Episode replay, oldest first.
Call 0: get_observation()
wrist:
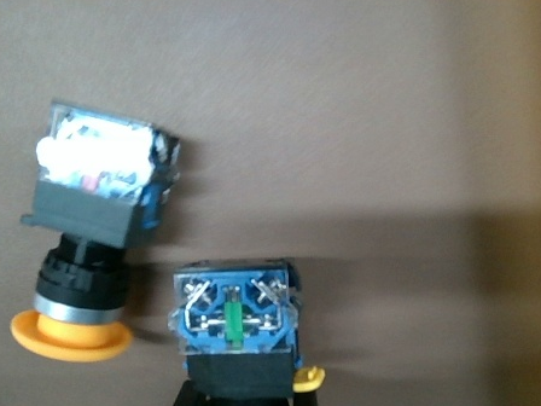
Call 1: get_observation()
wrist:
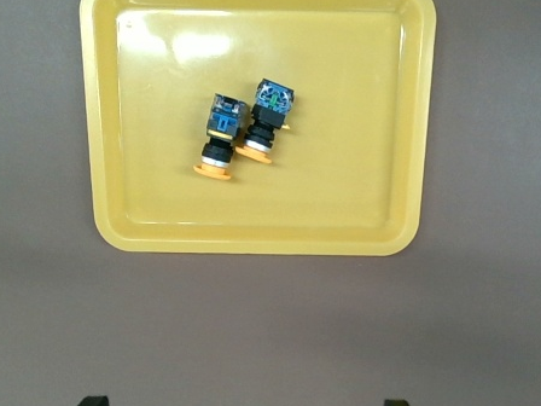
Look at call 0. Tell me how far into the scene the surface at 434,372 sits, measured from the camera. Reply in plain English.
Approximately 16.7 cm.

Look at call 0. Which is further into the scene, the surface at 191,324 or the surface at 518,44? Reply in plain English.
My answer is the surface at 518,44.

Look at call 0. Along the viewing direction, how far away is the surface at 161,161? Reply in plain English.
The depth is 15.7 cm.

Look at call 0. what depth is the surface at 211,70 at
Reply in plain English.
Close to 17.1 cm.

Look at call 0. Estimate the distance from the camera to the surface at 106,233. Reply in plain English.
About 14.9 cm.

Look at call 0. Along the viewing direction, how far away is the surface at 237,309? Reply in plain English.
Depth: 13.2 cm.

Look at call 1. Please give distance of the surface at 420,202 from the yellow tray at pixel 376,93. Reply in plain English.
12.0 cm

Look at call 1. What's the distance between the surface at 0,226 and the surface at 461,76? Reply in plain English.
That's roughly 51.4 cm.

